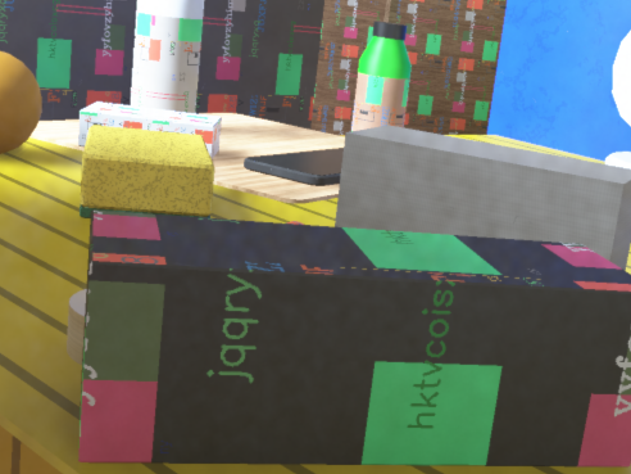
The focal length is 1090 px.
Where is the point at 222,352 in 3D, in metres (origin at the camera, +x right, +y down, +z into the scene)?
(-0.028, 0.035, 0.332)

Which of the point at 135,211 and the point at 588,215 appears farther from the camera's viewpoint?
the point at 135,211

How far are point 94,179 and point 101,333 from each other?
0.32 m

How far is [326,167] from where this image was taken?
0.83 m

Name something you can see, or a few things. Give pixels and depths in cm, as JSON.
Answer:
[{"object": "bottle", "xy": [382, 79], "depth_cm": 97.6}, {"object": "sponge", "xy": [145, 172], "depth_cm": 63.5}]

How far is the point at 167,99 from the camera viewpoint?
950 millimetres

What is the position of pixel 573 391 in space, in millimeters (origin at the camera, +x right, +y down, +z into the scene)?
(86, 51, 358)

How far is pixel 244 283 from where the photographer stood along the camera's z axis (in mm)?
328

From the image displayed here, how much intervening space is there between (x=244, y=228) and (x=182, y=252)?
0.04 m

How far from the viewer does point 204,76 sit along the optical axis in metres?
1.39

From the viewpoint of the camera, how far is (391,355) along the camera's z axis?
1.123 ft

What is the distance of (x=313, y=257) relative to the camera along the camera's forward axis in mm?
350

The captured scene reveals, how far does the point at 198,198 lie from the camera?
2.111ft

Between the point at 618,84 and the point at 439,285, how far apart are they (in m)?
0.62

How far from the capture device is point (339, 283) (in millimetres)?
333

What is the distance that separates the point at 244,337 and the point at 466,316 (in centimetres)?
7.0
